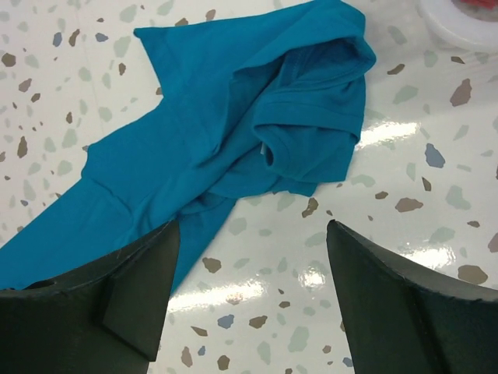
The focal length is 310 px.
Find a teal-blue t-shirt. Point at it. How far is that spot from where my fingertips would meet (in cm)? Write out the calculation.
Where the fingertips would meet: at (252, 228), depth ≈ 14.9 cm
Teal-blue t-shirt: at (258, 114), depth ≈ 22.0 cm
Forward = object depth - fingertip depth = 22.0 - 14.9 = 7.1 cm
Right of the fingertips ≈ 0.4 cm
Down from the fingertips ≈ -7.3 cm
Distance = √(forward² + right² + down²) = √(7.1² + 0.4² + (-7.3)²) = 10.2 cm
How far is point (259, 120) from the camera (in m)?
0.219
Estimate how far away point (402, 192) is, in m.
0.254
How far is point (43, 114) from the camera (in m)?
0.340
